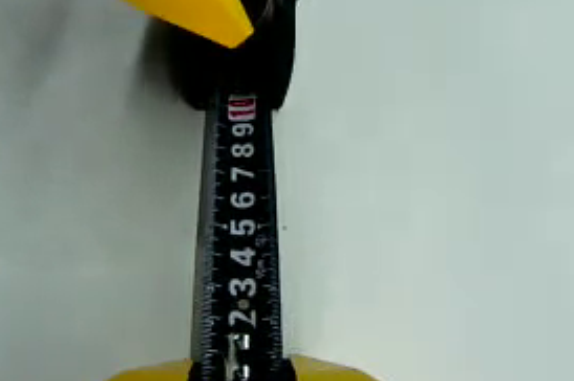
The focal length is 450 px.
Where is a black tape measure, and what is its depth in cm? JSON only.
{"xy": [237, 312], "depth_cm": 12.0}
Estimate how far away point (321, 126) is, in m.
0.173
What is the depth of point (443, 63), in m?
0.191
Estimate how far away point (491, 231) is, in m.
0.145
